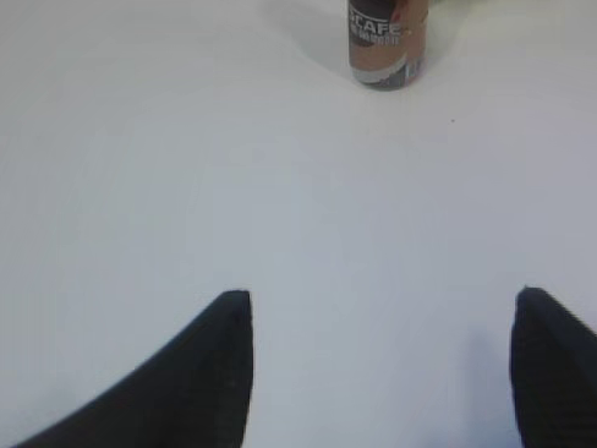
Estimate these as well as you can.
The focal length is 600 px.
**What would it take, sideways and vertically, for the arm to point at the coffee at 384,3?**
Right by 0.5 cm / up by 3.5 cm

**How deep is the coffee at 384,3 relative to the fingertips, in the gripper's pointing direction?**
31.1 cm

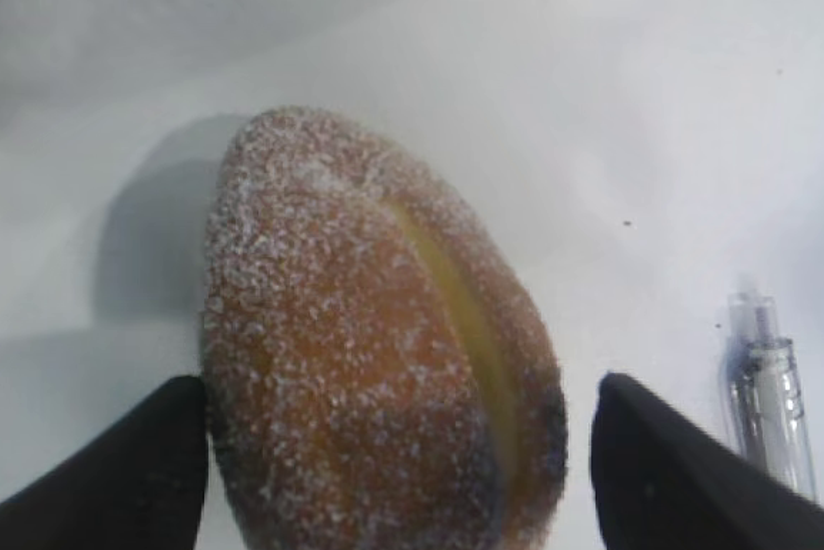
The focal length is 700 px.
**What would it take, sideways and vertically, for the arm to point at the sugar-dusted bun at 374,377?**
Left by 0.4 cm / up by 1.9 cm

